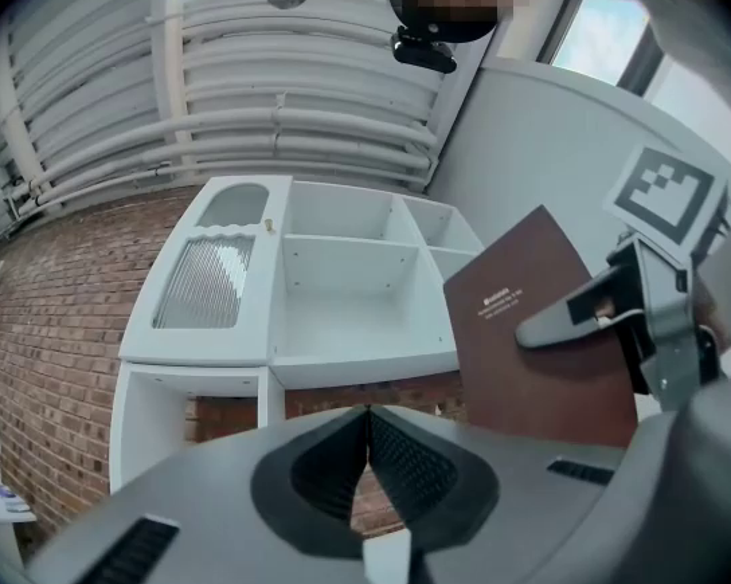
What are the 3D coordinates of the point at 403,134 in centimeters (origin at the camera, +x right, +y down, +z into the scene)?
(23.3, -96.5, 106.6)

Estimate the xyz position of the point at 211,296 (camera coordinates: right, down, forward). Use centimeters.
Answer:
(-29.2, 0.5, 33.1)

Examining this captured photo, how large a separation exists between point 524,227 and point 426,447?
8.95 inches

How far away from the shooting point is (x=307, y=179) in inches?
49.35

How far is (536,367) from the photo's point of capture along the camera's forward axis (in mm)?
140

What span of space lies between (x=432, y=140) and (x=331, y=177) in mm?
708

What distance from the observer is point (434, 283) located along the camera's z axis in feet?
1.694

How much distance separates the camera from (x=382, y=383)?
62.3 cm

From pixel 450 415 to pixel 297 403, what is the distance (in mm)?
516

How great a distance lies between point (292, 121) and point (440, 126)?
98.3 cm

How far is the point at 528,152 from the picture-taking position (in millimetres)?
758

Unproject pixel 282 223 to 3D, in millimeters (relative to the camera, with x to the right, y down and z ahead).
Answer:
(-209, -176, 484)

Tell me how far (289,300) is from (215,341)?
1.204 feet

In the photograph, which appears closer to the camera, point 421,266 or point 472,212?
point 421,266

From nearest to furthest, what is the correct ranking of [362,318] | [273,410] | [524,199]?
[273,410], [362,318], [524,199]

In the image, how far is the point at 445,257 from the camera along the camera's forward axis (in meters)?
0.636

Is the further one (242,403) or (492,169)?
(492,169)

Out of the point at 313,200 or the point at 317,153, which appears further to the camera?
the point at 317,153

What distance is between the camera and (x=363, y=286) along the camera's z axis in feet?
2.248

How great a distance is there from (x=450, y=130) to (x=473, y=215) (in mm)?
750

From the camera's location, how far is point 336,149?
1085mm

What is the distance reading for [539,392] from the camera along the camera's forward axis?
130 mm

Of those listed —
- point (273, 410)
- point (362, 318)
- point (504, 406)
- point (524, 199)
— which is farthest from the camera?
point (524, 199)
